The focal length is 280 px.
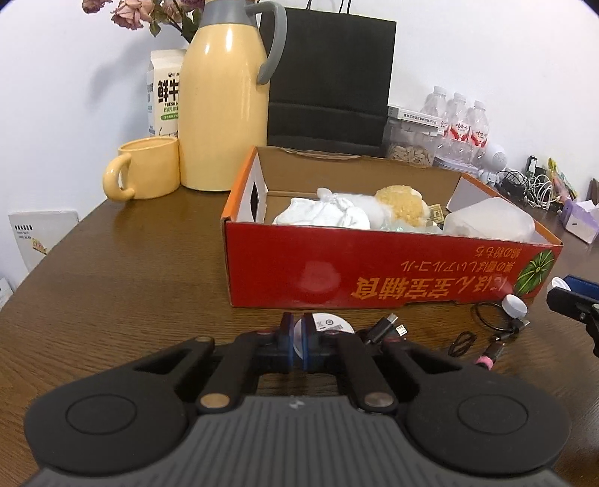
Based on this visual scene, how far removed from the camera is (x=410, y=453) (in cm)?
4.0

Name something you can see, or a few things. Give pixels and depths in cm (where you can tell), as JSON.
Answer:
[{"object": "printed label", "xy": [325, 325]}, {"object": "green pumpkin", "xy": [535, 273], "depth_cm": 20.4}]

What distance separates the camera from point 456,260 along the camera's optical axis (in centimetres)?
18.4

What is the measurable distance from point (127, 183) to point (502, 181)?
34.23 inches

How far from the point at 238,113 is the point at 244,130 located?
0.087 ft

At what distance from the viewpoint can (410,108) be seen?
567 mm

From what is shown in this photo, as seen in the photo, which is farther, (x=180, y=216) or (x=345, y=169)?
(x=345, y=169)

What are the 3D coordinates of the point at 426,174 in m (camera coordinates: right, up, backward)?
(0.193, 0.114, -0.379)

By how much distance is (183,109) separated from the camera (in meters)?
0.335

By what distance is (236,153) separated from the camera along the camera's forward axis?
367 millimetres

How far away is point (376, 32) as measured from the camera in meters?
0.382

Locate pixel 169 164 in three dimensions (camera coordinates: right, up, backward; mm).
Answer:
(-185, 123, -358)

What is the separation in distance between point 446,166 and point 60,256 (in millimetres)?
665

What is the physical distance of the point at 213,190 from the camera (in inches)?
15.12

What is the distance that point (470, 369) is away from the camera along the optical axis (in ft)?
0.211

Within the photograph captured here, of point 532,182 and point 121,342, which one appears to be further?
point 532,182

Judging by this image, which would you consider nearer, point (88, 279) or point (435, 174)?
point (88, 279)

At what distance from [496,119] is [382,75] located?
16.39 inches
